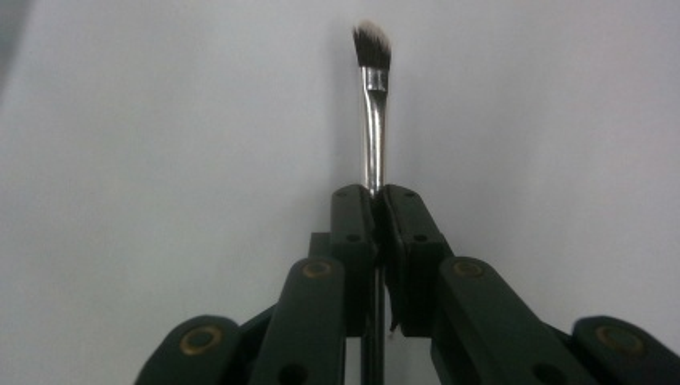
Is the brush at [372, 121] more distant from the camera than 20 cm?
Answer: no
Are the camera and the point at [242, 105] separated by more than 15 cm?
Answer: no
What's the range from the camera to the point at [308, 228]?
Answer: 11.3 cm
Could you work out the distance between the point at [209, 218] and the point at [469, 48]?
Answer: 10.3 cm
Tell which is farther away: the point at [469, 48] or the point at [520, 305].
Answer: the point at [469, 48]
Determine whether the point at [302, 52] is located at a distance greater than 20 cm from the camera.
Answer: no
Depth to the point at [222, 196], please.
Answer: 11.1 cm
